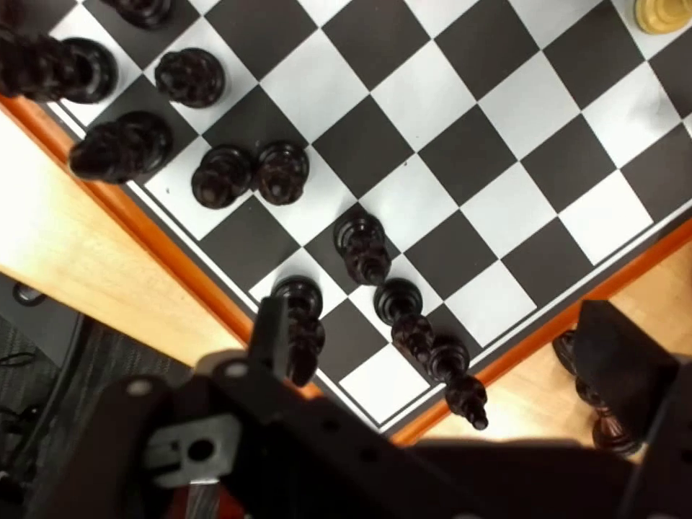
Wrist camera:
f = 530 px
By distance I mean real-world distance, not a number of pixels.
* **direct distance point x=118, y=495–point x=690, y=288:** 0.37 meters
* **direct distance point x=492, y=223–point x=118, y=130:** 0.20 meters
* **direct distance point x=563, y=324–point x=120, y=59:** 0.29 meters
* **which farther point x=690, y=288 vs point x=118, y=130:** point x=690, y=288
